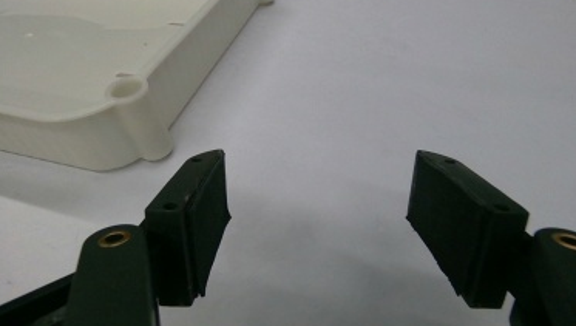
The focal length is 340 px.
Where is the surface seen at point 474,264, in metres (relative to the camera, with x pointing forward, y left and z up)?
(0.073, -0.041, -0.022)

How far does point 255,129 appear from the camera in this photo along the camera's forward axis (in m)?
0.167

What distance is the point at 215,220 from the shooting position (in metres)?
0.089

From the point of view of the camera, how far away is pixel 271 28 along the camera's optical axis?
22.9cm

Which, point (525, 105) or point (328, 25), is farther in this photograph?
point (328, 25)

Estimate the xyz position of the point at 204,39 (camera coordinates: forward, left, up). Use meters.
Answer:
(0.179, 0.044, 0.066)

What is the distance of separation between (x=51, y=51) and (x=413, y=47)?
237 mm

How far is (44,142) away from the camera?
0.469 ft

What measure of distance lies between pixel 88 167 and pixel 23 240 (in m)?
0.037

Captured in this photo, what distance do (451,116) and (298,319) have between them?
120mm

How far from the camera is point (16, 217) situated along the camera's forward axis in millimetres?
141

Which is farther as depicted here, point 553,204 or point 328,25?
point 328,25

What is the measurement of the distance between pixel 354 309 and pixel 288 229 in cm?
3.7

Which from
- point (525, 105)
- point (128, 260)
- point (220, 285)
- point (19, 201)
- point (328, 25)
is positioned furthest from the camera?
point (328, 25)

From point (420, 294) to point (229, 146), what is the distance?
0.101 m

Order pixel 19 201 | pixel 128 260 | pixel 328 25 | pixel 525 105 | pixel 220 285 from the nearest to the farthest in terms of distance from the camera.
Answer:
1. pixel 128 260
2. pixel 220 285
3. pixel 19 201
4. pixel 525 105
5. pixel 328 25

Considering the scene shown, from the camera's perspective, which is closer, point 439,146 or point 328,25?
point 439,146

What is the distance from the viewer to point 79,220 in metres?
0.138

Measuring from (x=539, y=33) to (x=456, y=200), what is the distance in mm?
195

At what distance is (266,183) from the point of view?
0.145 meters

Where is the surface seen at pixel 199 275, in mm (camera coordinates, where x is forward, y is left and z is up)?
(75, 20, -25)

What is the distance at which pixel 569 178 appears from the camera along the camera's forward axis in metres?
0.138

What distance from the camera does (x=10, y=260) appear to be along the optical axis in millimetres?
128
